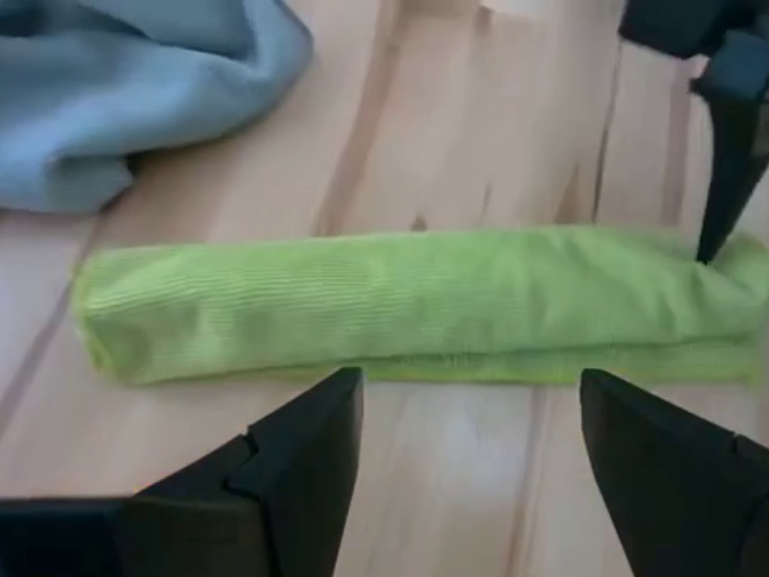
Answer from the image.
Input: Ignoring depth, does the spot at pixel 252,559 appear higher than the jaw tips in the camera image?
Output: no
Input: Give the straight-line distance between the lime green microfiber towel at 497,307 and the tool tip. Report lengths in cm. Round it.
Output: 11
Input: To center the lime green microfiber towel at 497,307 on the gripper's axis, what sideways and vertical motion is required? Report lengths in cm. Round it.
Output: 2 to the right / 2 down
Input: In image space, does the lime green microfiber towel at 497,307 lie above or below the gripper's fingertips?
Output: above
